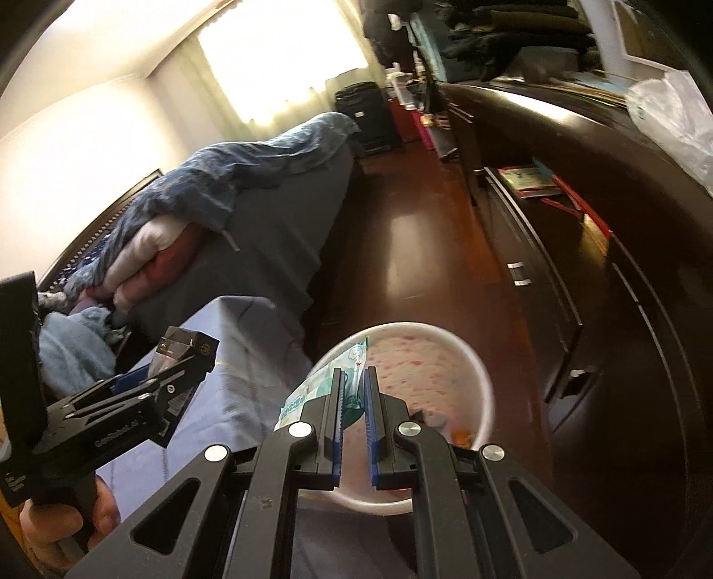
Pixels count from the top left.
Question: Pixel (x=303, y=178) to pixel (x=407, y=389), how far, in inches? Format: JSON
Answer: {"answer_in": 37.3}

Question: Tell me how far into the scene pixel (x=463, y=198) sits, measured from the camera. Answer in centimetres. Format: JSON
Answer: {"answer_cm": 128.1}

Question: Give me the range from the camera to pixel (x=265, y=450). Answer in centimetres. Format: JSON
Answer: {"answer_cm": 6.5}

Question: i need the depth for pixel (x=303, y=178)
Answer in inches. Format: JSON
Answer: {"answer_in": 40.8}

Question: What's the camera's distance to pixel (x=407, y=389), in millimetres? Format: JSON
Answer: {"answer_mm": 433}

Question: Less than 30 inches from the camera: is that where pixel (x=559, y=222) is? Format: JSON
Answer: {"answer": true}

